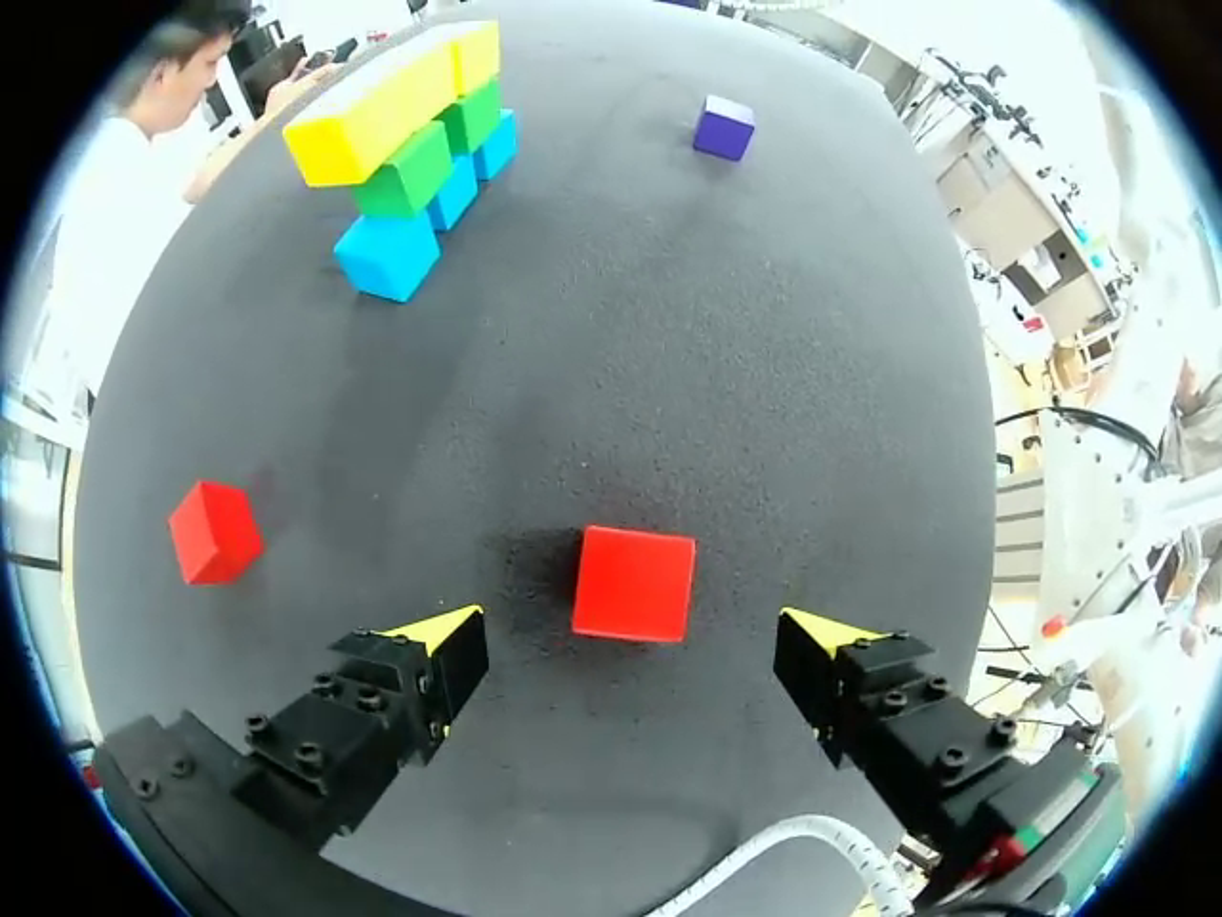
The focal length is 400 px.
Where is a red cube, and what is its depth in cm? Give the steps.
Position in the image: (634, 583)
Edges: (578, 579), (691, 593)
Size in the image = √((691 − 578)² + (593 − 579)²) = 114 px
Actual size ≈ 3.1 cm
Distance = focal length × actual size ÷ size in the image = 400 × 3.1 ÷ 114 = 10.9 cm
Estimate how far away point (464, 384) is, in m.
0.14
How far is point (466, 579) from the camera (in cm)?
12.3
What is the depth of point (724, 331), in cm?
15.7
